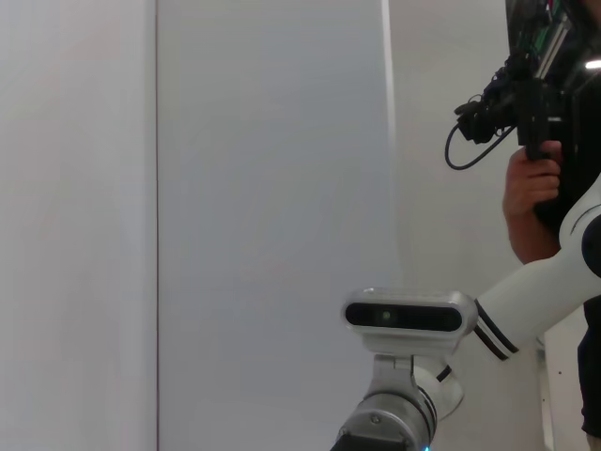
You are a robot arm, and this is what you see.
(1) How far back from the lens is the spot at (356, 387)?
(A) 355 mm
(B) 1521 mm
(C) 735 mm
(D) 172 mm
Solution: (C)
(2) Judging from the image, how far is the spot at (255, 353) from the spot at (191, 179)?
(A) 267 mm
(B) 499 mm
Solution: (A)
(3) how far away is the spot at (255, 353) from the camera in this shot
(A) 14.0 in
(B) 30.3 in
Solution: (B)
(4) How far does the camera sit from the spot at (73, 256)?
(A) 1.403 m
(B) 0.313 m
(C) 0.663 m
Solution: (C)
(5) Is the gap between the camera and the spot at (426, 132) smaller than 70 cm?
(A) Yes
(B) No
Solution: (B)
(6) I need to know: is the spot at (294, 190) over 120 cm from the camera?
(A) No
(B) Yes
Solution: (A)
